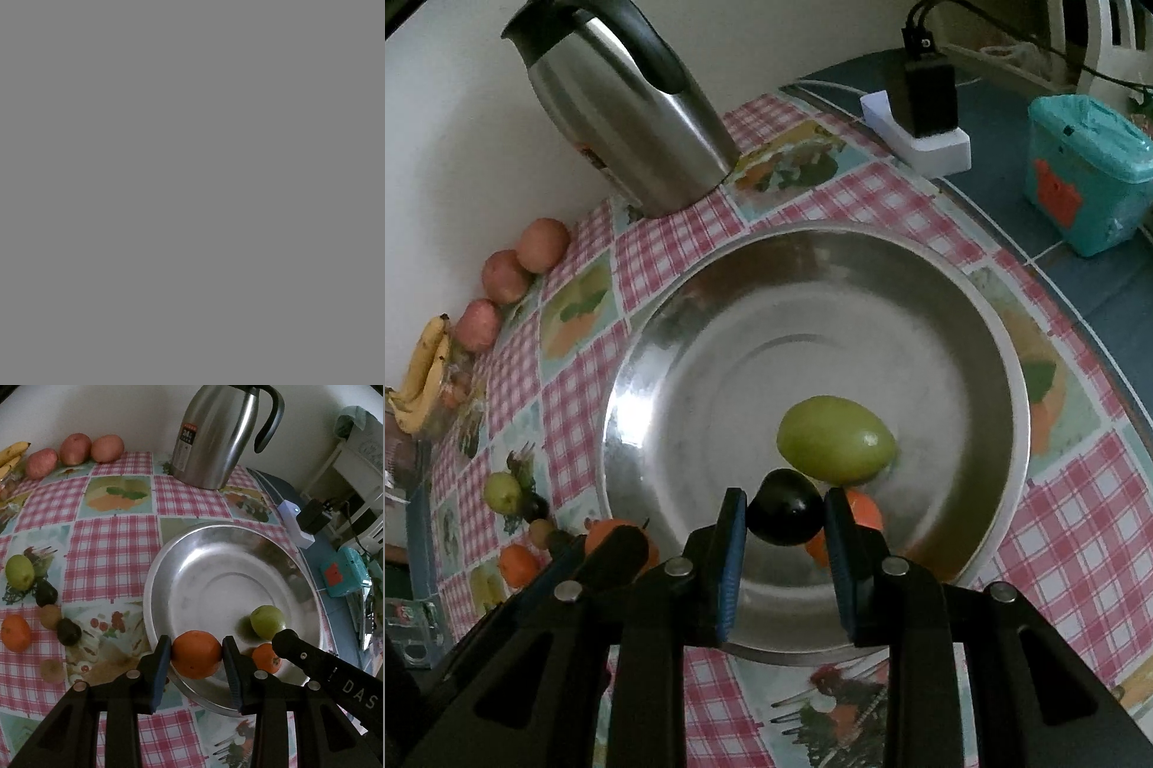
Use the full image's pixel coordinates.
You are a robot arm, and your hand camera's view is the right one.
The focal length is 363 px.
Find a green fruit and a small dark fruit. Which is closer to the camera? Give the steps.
Green fruit: pixel (837, 440), depth ≈ 15.0 cm
Small dark fruit: pixel (786, 516), depth ≈ 11.2 cm
Depths: 11.2 < 15.0
Answer: small dark fruit
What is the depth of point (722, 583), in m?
0.075
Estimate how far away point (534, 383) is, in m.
0.302
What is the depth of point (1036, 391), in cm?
15.1
